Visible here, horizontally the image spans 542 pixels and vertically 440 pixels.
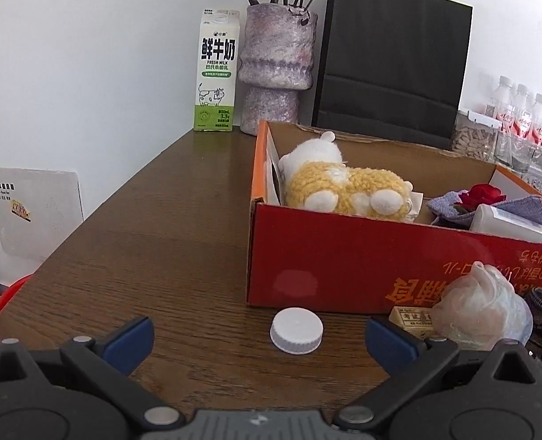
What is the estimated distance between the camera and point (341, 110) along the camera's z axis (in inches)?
21.23

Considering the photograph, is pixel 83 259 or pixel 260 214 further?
pixel 83 259

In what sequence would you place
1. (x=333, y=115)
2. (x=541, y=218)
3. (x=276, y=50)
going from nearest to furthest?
1. (x=541, y=218)
2. (x=276, y=50)
3. (x=333, y=115)

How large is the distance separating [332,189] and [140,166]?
61.2 centimetres

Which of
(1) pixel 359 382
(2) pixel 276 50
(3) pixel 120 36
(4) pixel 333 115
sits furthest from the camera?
(3) pixel 120 36

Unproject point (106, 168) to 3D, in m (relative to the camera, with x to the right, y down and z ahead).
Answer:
(-0.402, -0.131, 0.742)

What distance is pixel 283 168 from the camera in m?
0.313

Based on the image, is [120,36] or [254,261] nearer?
[254,261]

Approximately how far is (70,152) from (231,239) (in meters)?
0.687

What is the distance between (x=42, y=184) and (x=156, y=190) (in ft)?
2.212

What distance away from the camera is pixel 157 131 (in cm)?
69.3

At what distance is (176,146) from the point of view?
19.07 inches

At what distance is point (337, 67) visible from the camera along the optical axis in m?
0.508

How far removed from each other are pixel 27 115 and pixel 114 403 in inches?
36.56

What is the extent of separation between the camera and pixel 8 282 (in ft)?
3.217

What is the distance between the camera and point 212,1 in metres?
0.556

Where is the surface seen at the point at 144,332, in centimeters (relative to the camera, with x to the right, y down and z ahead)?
(-5.0, 4.4, 12.0)

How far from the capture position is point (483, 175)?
0.384 m

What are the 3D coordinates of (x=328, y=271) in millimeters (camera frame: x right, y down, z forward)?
(32, 29, 182)

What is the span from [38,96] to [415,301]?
0.907m

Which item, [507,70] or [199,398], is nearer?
[199,398]

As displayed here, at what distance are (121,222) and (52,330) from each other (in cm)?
13.2

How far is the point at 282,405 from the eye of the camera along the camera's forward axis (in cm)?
14.2
